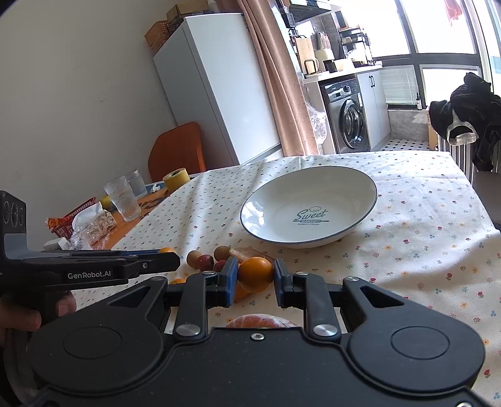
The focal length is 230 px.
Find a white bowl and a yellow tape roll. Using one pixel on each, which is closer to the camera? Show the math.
White bowl: pixel (305, 208), depth ~ 37.9 cm
Yellow tape roll: pixel (174, 180), depth ~ 68.6 cm
Depths: 37.9 < 68.6
Answer: white bowl
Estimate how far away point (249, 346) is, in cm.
5.1
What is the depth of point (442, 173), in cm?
32.8
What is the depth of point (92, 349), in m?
0.039
